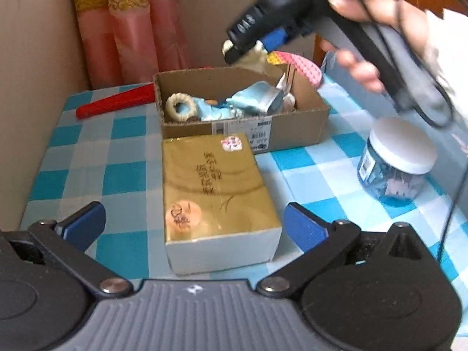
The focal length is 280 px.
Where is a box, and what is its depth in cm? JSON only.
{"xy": [221, 217], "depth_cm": 21.1}
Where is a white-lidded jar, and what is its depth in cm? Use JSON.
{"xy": [399, 153], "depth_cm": 24.1}
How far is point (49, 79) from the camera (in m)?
0.427
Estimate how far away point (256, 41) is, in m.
0.220
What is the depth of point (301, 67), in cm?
55.8
